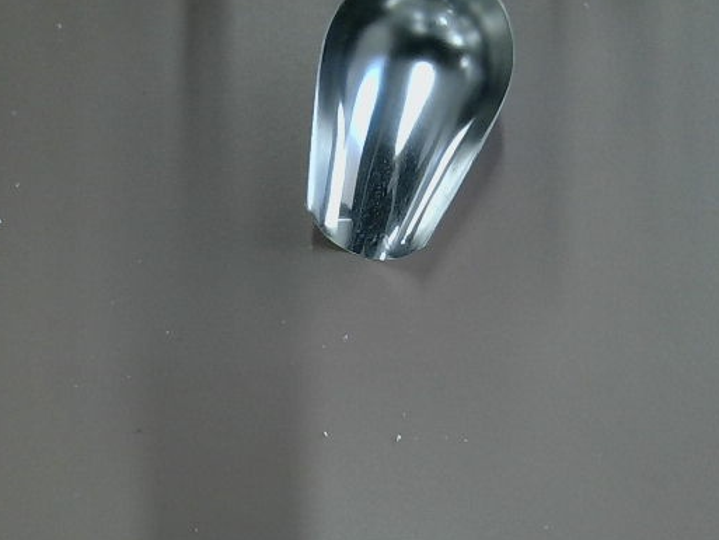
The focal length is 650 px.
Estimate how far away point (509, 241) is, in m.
0.360
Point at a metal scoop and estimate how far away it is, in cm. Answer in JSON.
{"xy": [415, 65], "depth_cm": 33.8}
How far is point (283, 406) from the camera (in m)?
0.365
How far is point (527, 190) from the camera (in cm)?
36.0
